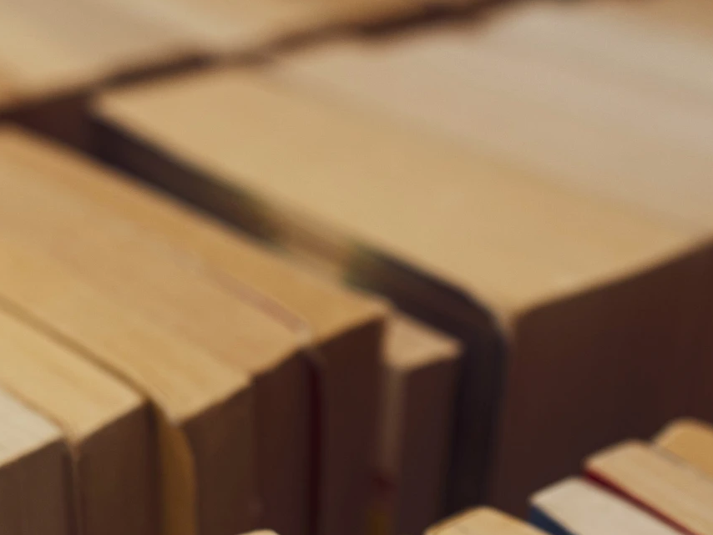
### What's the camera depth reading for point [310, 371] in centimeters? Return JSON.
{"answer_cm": 30.2}

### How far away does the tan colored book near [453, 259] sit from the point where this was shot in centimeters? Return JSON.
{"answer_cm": 32.7}

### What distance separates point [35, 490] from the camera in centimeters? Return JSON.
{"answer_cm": 27.5}

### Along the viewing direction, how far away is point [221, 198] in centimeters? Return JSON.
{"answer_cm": 37.2}

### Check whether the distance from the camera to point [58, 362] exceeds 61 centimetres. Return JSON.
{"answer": false}

